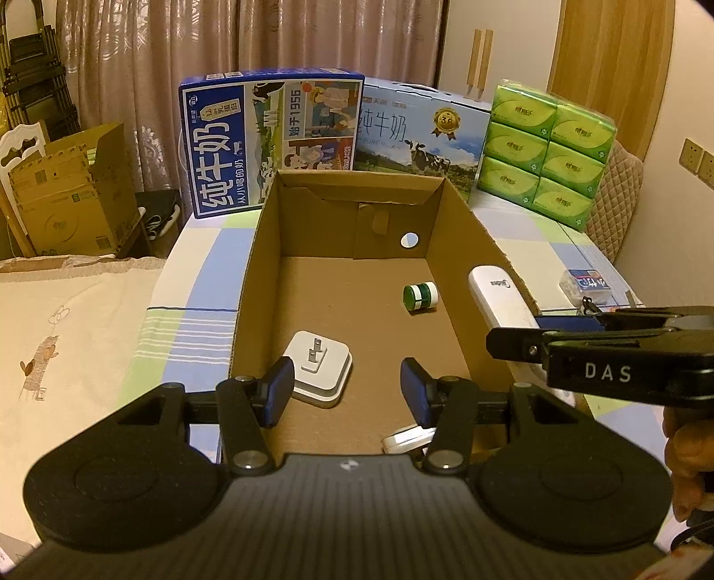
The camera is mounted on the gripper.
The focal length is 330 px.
* **the white plug adapter at (321,372) z-depth:** 11.3 in.
* **the small green-and-white cylindrical jar at (420,295) z-depth:** 14.8 in.
* **the open cardboard box at (357,285) z-depth:** 16.5 in.
* **point (242,232) z-depth:** 19.4 in.
